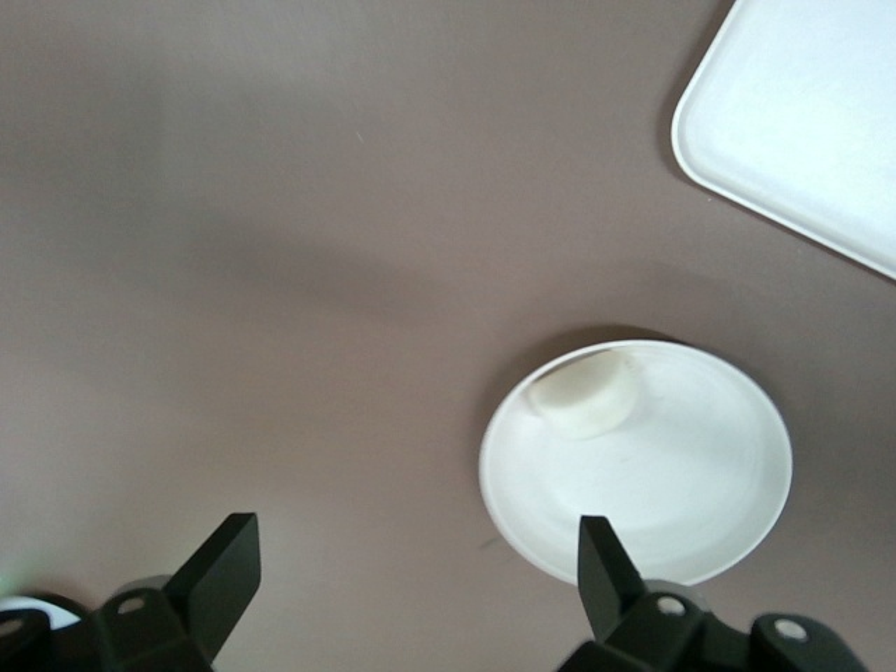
the plate located at [686, 476] from gripper fingertips	11.1 inches.
